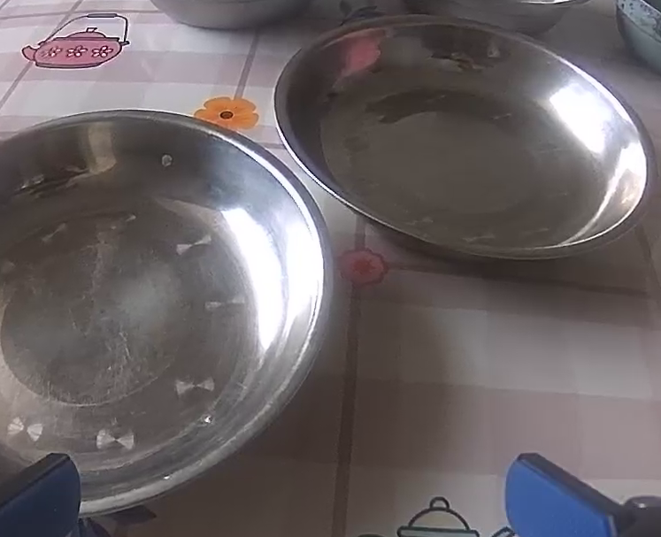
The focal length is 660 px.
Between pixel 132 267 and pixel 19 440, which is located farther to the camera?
pixel 132 267

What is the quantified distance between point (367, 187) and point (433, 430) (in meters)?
0.13

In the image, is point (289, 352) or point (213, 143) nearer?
point (289, 352)

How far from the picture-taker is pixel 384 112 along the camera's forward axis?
1.185ft

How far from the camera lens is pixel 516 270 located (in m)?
0.30

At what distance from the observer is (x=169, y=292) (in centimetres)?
26.2

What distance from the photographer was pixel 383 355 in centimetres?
26.1

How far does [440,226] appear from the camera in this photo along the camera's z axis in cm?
30.8

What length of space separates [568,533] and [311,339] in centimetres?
11.8

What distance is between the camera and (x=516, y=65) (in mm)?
373

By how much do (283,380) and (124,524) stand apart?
0.08 metres

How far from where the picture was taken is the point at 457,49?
1.225 feet

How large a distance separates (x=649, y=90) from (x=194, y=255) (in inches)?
13.61

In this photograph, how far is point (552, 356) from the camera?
0.871 ft

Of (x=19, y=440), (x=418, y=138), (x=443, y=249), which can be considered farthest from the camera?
(x=418, y=138)

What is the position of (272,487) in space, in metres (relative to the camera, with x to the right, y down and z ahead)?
(-0.020, 0.076, 0.221)

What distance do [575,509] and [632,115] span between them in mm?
288

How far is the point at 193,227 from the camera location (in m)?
0.28

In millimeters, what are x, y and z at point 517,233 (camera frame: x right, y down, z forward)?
(90, -17, 310)

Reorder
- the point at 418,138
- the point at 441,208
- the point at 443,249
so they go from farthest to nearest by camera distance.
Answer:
the point at 418,138 > the point at 441,208 > the point at 443,249

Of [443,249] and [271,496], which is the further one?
[443,249]

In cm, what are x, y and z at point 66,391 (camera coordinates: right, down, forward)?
(-9.9, 4.6, 23.2)

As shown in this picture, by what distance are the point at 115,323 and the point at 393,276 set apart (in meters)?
0.12
